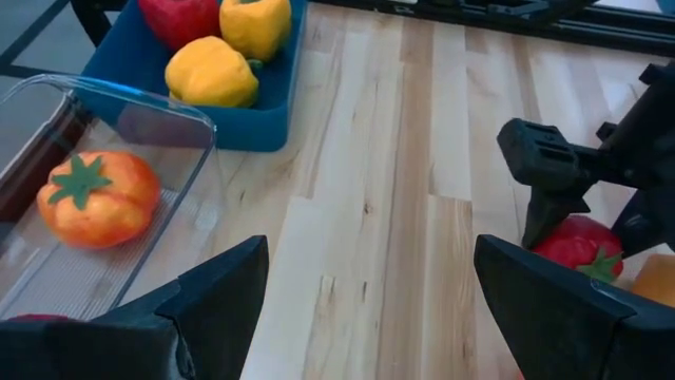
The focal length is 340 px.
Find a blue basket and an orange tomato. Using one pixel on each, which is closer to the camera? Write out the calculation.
Blue basket: at (130, 59), depth ≈ 36.0 cm
Orange tomato: at (99, 194), depth ≈ 24.5 cm
Compare the depths: 24.5 < 36.0
Closer: orange tomato
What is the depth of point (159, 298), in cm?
6.7
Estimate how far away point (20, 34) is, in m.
1.646
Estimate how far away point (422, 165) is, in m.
0.354
